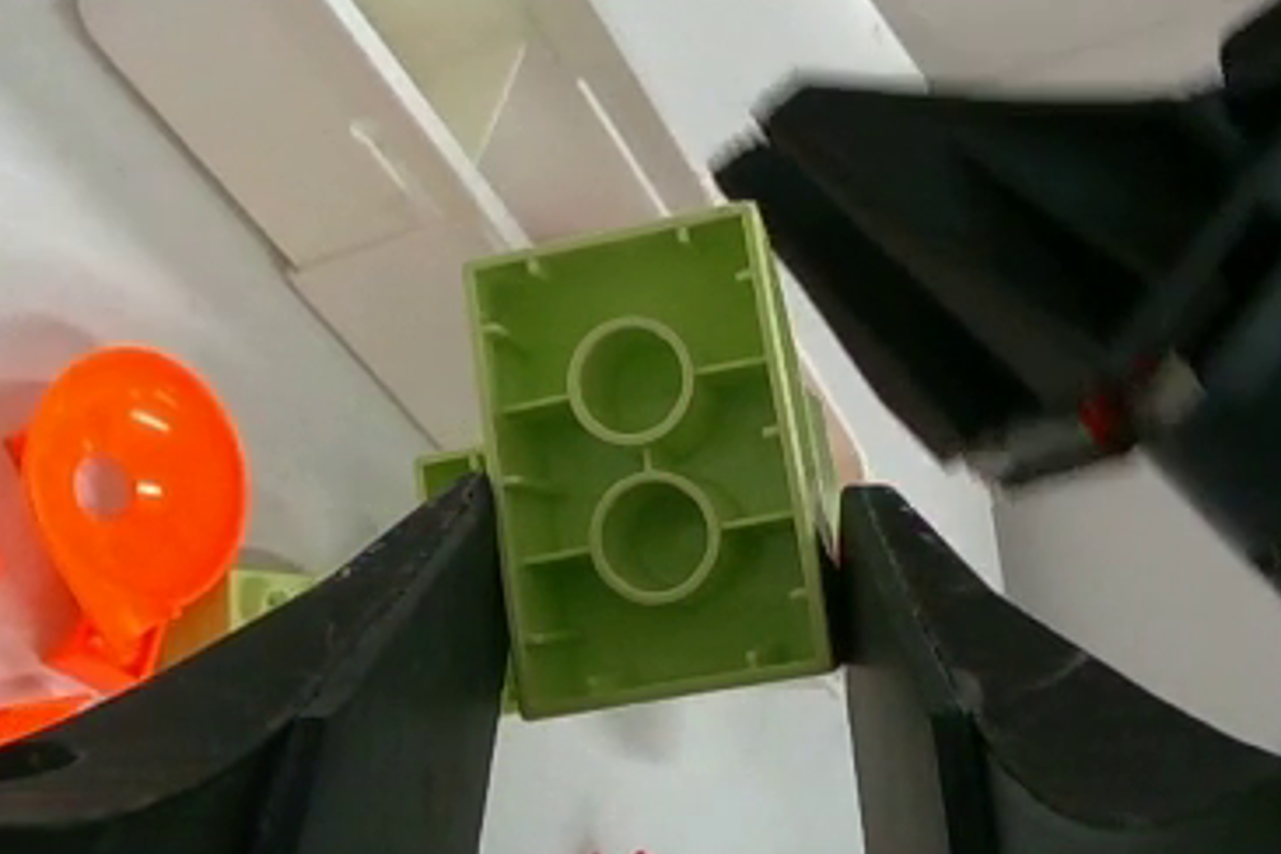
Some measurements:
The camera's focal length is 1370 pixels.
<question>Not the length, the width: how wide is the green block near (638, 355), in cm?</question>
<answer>The green block near (638, 355): about 3.3 cm.</answer>
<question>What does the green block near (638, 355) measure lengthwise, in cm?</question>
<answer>4.9 cm.</answer>
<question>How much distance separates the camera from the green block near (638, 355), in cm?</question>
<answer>It's roughly 14.6 cm from the lens.</answer>
